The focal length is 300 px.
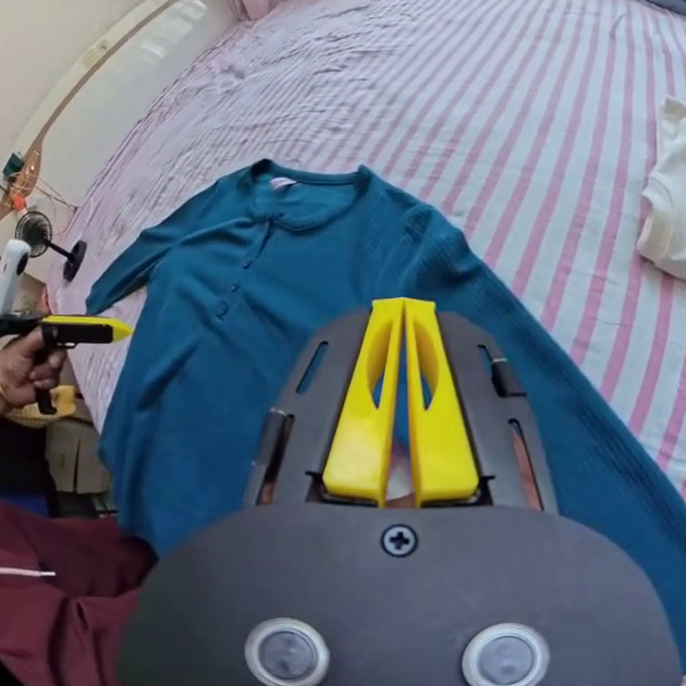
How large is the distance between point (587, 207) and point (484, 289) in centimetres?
13.9

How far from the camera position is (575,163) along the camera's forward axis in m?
0.217

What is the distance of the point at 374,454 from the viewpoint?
0.068m

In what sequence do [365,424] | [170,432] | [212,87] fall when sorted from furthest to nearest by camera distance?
[212,87]
[170,432]
[365,424]

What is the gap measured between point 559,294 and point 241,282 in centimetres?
36.2

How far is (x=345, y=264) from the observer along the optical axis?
1.035ft

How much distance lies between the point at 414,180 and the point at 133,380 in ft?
1.690

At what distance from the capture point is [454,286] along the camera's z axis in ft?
0.812

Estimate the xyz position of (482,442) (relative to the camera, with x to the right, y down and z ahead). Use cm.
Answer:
(3.2, 2.4, 6.5)

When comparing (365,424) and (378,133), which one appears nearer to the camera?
(365,424)

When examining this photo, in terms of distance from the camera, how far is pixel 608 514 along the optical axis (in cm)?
14.4

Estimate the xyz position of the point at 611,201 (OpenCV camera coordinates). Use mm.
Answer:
(252, -130, 194)

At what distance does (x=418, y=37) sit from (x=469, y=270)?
1.783 ft

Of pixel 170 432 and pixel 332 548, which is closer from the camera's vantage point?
pixel 332 548

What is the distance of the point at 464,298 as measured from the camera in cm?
24.2

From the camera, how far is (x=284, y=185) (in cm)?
39.7

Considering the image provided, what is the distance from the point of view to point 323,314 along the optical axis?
31.2 cm

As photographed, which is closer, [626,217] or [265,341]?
[626,217]

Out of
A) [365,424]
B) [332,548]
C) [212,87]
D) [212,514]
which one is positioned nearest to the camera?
[332,548]

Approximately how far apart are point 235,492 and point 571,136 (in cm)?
54.8

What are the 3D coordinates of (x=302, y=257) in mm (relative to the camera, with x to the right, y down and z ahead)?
(-50, -98, 349)

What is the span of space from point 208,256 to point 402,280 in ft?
1.058

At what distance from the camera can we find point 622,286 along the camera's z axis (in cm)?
18.1
